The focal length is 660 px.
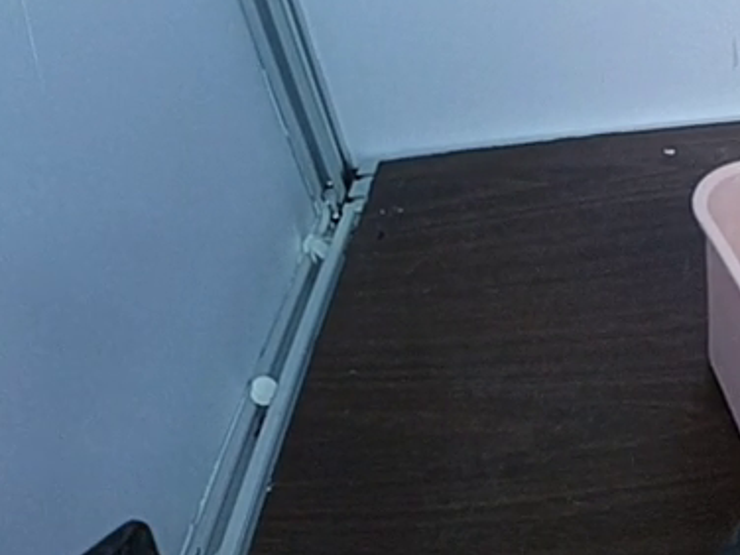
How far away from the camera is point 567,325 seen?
304mm

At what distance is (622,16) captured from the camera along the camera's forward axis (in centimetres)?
39.5

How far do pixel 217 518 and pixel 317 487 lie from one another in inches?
2.10

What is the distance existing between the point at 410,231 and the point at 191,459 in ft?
0.61

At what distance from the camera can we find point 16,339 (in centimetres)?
22.7

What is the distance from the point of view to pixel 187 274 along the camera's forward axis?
338mm

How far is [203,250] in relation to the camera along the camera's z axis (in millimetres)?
352

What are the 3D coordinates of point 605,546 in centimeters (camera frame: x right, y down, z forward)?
(8.3, 9.9, 21.7)

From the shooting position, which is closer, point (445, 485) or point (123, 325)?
point (445, 485)

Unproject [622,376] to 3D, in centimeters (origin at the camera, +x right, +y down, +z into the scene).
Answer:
(10.9, 4.5, 27.2)

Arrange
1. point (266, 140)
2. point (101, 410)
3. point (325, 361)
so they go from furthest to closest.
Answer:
point (266, 140) > point (325, 361) > point (101, 410)

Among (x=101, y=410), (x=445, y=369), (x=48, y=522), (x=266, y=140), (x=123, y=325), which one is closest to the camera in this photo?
(x=48, y=522)

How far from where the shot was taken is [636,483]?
23.1cm

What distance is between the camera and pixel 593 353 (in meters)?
0.29

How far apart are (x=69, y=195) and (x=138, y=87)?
0.250 ft

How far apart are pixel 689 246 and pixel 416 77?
234 millimetres

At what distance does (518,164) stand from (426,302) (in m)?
0.14

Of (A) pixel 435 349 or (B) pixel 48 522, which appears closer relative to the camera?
(B) pixel 48 522

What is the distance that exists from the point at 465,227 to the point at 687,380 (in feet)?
0.55

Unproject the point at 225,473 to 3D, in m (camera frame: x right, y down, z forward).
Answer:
(-0.071, 0.096, 0.310)

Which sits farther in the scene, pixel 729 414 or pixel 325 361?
pixel 325 361

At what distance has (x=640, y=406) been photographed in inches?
10.13

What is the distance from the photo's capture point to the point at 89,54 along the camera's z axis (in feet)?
0.89
